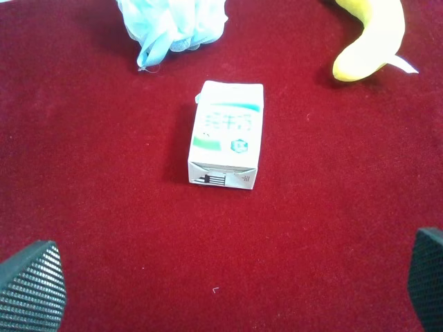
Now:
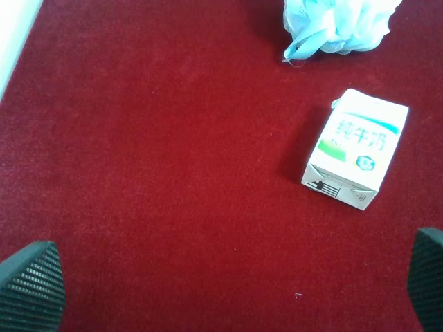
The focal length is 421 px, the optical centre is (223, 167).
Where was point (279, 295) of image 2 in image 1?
[199, 296]
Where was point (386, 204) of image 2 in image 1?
[270, 177]
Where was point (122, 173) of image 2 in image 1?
[0, 233]
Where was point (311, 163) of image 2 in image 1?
[191, 161]
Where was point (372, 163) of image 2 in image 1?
[245, 144]
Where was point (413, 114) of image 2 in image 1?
[270, 88]
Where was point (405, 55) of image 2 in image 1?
[249, 36]
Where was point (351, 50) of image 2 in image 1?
[200, 44]
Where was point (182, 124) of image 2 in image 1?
[52, 161]
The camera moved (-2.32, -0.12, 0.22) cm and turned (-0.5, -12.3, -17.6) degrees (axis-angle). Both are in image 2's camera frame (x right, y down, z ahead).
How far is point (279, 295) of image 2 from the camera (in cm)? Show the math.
In image 1: (199, 296)
Lens distortion: small
Without the rotation = (199, 296) rotated by (0.5, 12.3, 17.6) degrees = (251, 293)
Parallax in x = 251 − 279 = -28 px
Pixels from centre = 251 − 223 = 28 px
Depth = (focal length × move right − pixels from centre × move ahead) / parallax = (421 × (-2.32) − 28 × 0.22) / (-28) = (-976.72 − 6.16) / (-28) = -982.88 / (-28) = 35.1 cm
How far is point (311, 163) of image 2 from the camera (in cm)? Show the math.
In image 1: (191, 161)
Lens distortion: small
Without the rotation = (191, 161) rotated by (0.5, 12.3, 17.6) degrees = (284, 162)
Parallax in x = 284 − 311 = -27 px
Pixels from centre = 284 − 223 = 61 px
Depth = (focal length × move right − pixels from centre × move ahead) / parallax = (421 × (-2.32) − 61 × 0.22) / (-27) = (-976.72 − 13.42) / (-27) = -990.14 / (-27) = 36.7 cm
